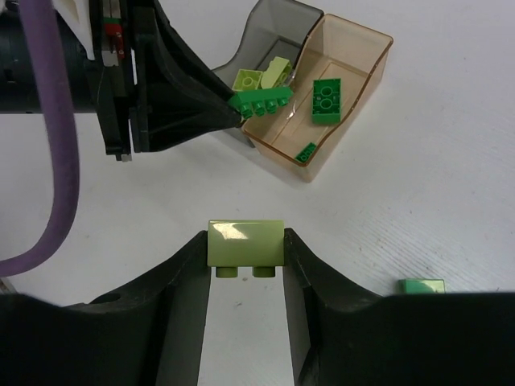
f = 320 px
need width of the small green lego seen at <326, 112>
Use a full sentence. The small green lego seen at <326, 112> is approximately 31 millimetres in width.
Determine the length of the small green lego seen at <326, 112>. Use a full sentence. The overall length of the small green lego seen at <326, 112> works out to 52 millimetres.
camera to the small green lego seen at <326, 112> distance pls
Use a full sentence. From the look of it, the small green lego seen at <326, 112> is 355 millimetres from the camera.
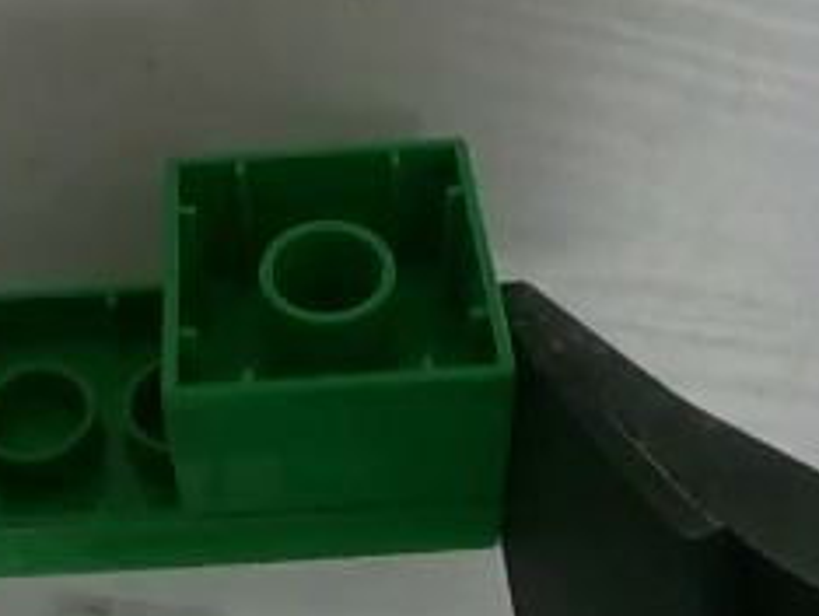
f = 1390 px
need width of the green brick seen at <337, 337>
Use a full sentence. The green brick seen at <337, 337> is approximately 30 millimetres in width.
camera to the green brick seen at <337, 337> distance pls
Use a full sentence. From the look of it, the green brick seen at <337, 337> is 126 millimetres from the camera.
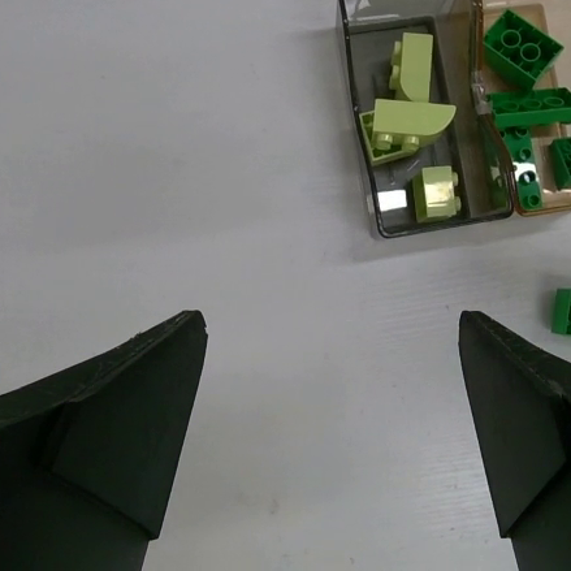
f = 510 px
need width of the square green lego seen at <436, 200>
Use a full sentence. The square green lego seen at <436, 200> is approximately 27 millimetres in width.
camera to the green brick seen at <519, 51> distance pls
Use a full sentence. From the look of it, the green brick seen at <519, 51> is 341 millimetres from the camera.
